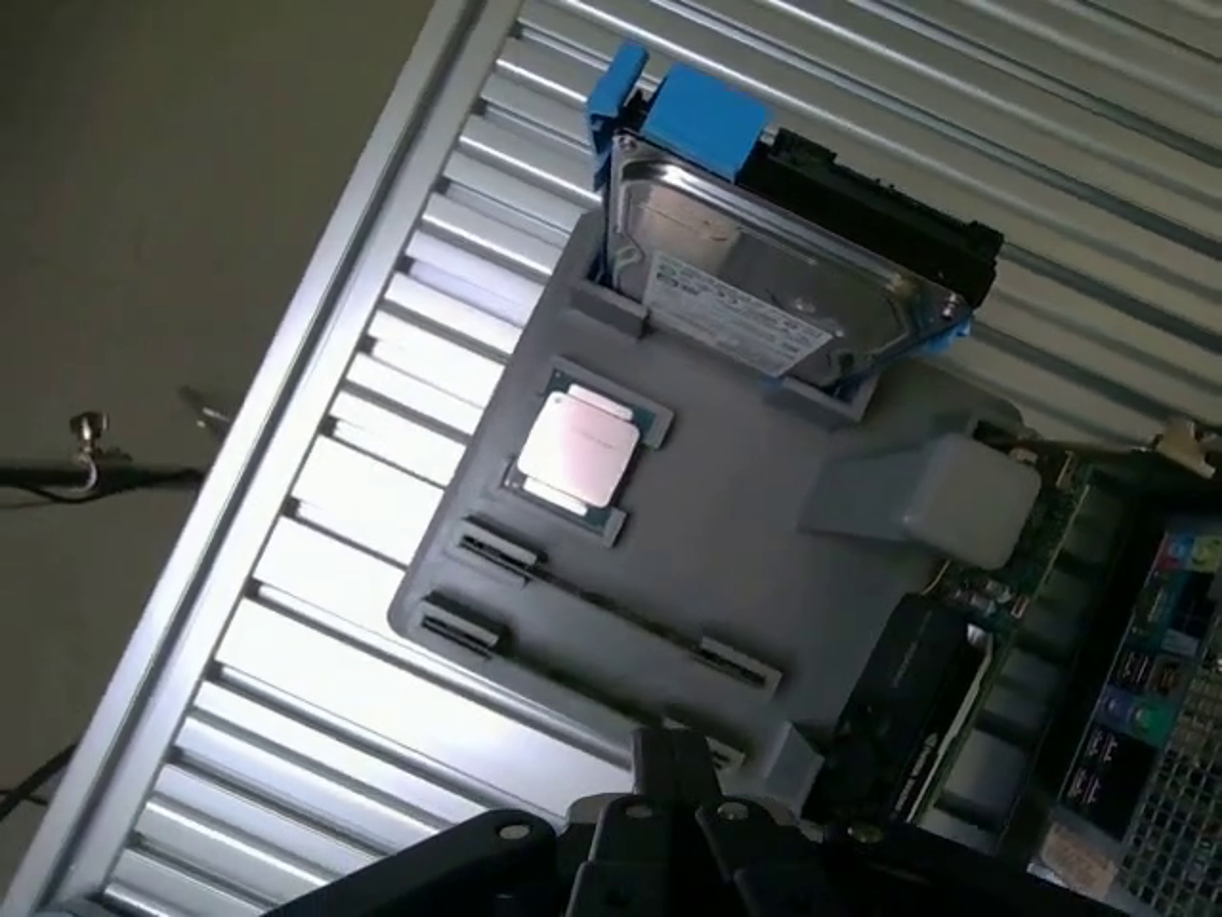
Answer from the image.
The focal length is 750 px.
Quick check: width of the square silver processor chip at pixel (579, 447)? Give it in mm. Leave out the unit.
43
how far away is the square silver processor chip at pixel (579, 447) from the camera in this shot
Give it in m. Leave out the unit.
0.315
